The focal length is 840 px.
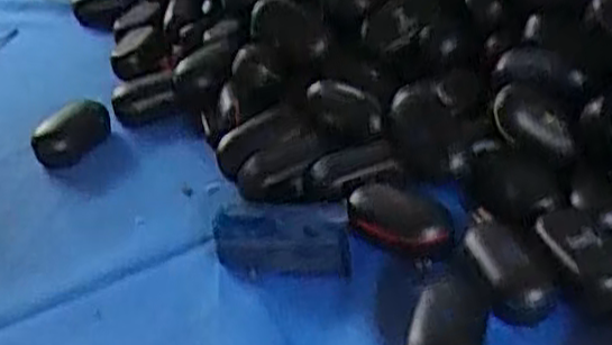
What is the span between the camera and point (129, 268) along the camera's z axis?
0.505 meters

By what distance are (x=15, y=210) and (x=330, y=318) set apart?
26.0cm

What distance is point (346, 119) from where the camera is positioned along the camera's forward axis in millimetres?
550

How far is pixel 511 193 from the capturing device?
49.2 centimetres

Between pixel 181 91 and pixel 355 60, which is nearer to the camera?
pixel 355 60

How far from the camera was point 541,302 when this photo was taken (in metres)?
0.424

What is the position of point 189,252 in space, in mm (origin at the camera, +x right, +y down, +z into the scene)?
(-70, 48, 506)

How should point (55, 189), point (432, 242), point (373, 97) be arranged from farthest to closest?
point (55, 189) → point (373, 97) → point (432, 242)

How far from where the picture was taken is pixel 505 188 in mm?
496

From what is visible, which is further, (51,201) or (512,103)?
(51,201)

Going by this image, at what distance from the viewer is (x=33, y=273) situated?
50.7cm

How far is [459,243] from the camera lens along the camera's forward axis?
45.9cm

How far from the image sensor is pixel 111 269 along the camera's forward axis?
507 mm

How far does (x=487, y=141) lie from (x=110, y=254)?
24.5 cm

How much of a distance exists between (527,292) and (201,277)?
184mm

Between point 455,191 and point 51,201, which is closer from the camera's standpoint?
point 455,191

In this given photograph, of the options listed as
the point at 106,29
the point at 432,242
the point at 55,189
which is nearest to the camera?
the point at 432,242

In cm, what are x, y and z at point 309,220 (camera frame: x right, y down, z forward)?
(0.2, 2.8, 48.2)

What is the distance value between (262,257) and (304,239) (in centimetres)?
2.7

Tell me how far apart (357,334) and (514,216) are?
12.0 cm

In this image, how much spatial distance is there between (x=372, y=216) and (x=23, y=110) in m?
0.358

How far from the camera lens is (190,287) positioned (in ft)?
1.581

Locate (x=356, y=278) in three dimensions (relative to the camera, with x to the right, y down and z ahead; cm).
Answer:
(2.8, 5.9, 46.7)
